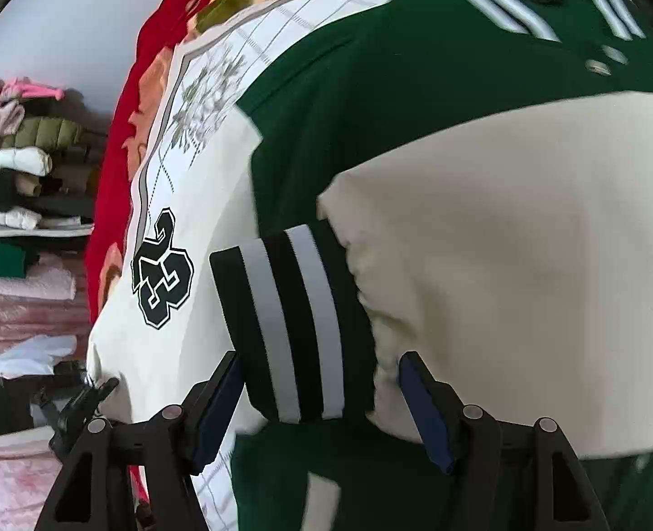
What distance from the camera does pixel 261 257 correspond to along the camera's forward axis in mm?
110

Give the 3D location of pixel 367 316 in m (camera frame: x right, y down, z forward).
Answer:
(0.017, 0.021, 0.116)

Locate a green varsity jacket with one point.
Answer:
(369, 111)

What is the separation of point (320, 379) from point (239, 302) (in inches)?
1.82

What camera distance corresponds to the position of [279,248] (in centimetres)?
11.2

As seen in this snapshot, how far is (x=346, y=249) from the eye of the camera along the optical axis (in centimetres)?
12.0

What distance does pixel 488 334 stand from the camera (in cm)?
9.7

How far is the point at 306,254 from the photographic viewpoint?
4.47 inches

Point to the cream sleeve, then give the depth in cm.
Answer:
(505, 248), 9.6 cm

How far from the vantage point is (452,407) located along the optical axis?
7.0cm

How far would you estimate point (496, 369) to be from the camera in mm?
94

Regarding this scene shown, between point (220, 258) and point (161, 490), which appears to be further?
point (220, 258)

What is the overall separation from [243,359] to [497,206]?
0.403 feet

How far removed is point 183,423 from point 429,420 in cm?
7.4

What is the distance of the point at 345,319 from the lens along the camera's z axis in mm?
113

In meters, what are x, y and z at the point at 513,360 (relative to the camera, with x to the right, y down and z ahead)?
(0.077, 0.037, 0.091)

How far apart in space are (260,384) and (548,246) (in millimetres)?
133

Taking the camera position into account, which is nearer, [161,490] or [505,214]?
[161,490]
